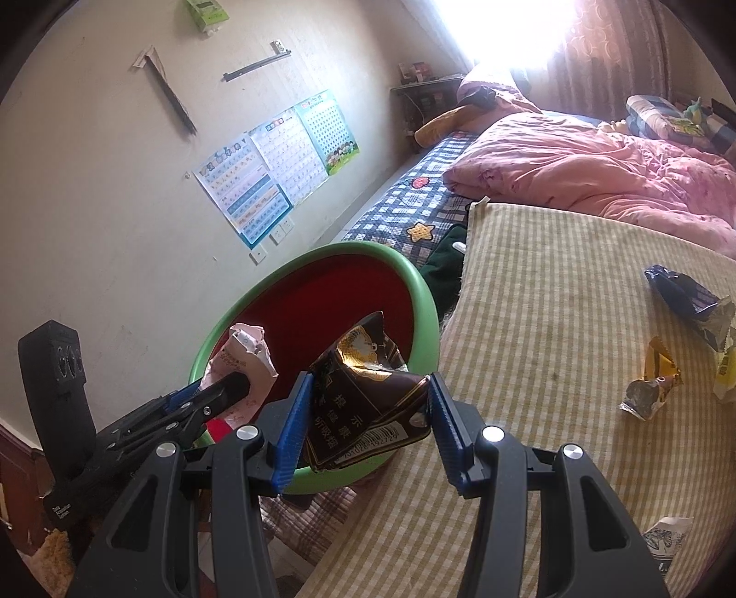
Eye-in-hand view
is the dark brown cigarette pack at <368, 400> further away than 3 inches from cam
Yes.
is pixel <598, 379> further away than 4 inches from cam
Yes.
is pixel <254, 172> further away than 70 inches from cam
No.
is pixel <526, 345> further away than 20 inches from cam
No.
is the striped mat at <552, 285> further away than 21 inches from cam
No.
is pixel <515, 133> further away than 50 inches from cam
No.
